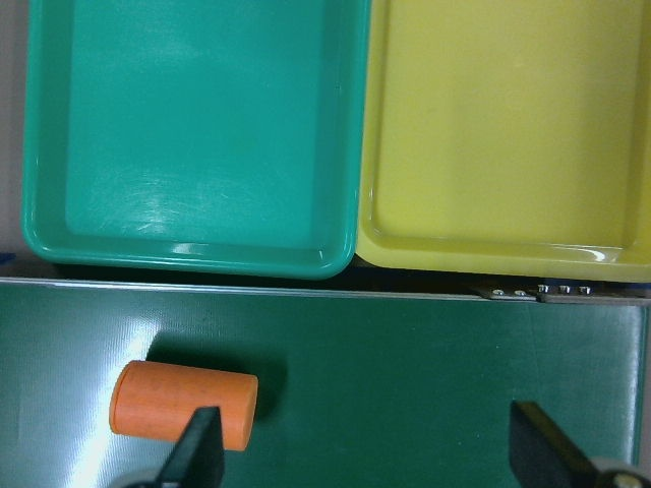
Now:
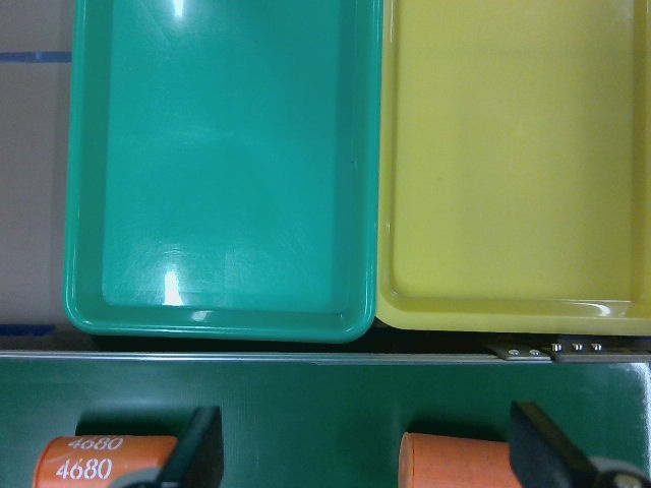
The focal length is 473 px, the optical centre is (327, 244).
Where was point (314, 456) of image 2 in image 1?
[285, 393]
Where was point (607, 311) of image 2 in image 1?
[598, 256]
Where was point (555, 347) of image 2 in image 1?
[542, 288]
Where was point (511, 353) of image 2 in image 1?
[495, 293]
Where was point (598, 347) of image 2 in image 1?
[587, 290]
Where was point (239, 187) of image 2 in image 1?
[215, 111]
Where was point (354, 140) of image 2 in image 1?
[340, 63]
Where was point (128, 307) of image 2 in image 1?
[93, 236]
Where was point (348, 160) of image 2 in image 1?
[333, 85]
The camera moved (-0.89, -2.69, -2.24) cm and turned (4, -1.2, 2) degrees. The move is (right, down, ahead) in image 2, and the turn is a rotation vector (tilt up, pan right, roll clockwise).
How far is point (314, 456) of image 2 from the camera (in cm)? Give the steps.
Match in image 1: (285, 393)
Lens distortion: small
Without the rotation = (285, 393) rotated by (-4, 1.2, -2) degrees = (300, 431)
Disparity in y = 431 − 456 = -25 px
Pixels from centre = 431 − 244 = 187 px
Depth = (focal length × move down − pixels from centre × move ahead) / disparity = (473 × (-2.69) − 187 × (-2.24)) / (-25) = (-1272.37 − (-418.88)) / (-25) = -853.49 / (-25) = 34.1 cm
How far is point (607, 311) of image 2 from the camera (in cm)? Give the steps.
Match in image 1: (598, 256)
Lens distortion: small
Without the rotation = (598, 256) rotated by (-4, 1.2, -2) degrees = (613, 280)
Disparity in y = 280 − 311 = -31 px
Pixels from centre = 280 − 244 = 36 px
Depth = (focal length × move down − pixels from centre × move ahead) / disparity = (473 × (-2.69) − 36 × (-2.24)) / (-31) = (-1272.37 − (-80.64)) / (-31) = -1191.73 / (-31) = 38.4 cm
